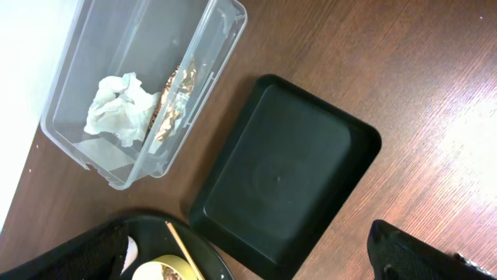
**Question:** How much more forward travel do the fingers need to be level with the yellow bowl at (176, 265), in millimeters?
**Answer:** ~223 millimeters

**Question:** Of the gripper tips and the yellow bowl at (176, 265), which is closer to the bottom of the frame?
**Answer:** the yellow bowl at (176, 265)

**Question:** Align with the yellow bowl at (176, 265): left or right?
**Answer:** left

